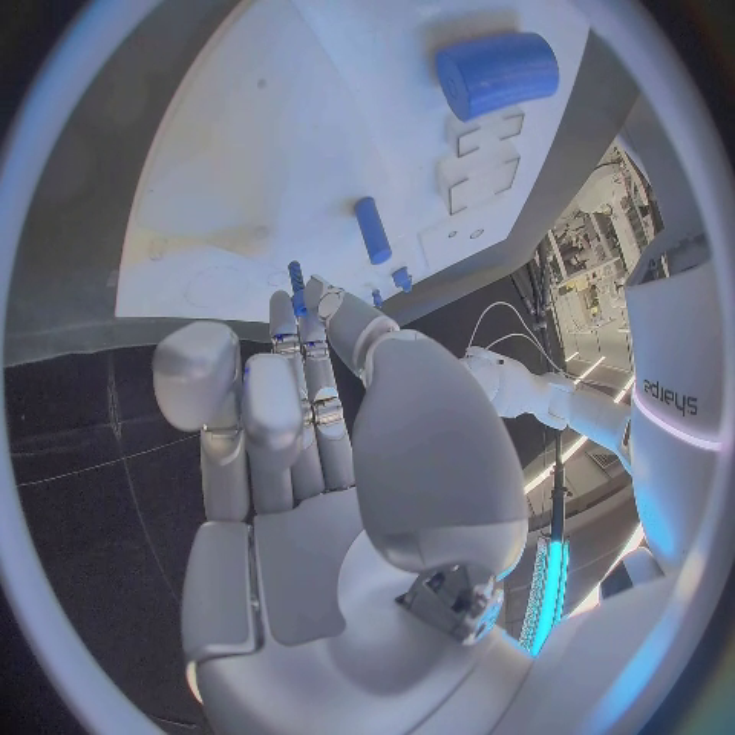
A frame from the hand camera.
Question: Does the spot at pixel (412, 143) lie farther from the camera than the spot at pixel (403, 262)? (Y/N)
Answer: N

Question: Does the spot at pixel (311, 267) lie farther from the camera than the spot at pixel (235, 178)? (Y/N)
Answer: Y

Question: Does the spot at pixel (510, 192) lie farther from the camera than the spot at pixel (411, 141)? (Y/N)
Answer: Y

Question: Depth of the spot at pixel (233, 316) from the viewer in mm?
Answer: approximately 222 mm

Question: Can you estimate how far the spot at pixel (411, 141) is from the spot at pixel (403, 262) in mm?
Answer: approximately 164 mm

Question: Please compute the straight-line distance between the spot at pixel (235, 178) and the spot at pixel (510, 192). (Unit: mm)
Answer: approximately 267 mm

